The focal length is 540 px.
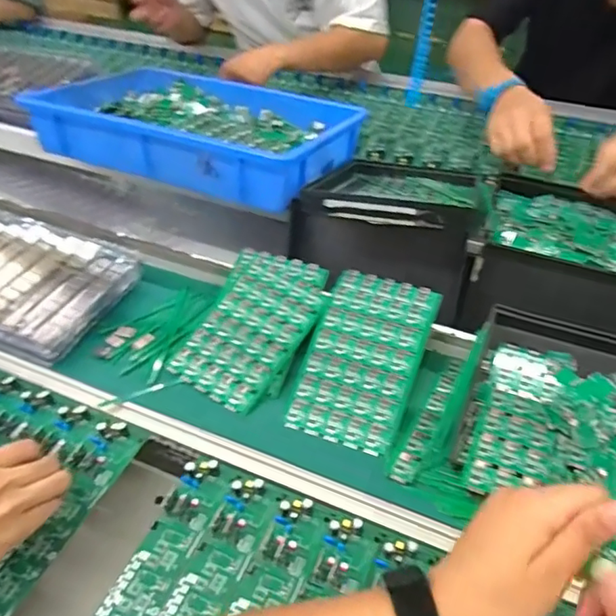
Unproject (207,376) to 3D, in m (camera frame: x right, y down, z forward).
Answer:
(-0.105, 0.073, 0.570)

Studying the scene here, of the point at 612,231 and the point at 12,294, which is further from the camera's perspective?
the point at 612,231

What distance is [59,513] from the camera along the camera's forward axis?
486 millimetres

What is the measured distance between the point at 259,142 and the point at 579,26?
0.67 m

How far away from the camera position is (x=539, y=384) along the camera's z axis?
0.51 m

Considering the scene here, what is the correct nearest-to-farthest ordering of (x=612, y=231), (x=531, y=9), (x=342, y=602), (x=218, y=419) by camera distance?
(x=342, y=602) < (x=218, y=419) < (x=612, y=231) < (x=531, y=9)

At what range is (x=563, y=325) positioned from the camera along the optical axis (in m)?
0.54

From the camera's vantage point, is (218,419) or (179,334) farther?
(179,334)

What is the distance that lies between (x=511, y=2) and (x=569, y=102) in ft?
0.77

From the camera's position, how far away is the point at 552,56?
106.2 centimetres

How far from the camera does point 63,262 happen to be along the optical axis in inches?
26.36

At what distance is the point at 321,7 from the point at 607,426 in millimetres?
899

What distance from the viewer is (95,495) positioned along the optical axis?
0.50 m

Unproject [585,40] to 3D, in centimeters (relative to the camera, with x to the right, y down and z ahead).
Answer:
(51.9, -49.8, 101.6)

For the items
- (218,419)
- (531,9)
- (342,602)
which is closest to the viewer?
(342,602)

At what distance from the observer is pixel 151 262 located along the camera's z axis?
0.71m

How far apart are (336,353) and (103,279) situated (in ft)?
0.95

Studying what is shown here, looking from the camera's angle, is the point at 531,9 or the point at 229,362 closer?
the point at 229,362

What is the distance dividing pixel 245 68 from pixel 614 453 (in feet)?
2.89

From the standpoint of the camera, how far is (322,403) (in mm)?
540

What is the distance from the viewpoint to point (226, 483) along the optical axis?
1.645 feet

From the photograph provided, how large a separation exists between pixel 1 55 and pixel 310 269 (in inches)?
30.09

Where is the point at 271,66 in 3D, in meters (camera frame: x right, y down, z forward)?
(-0.067, -0.449, 1.030)
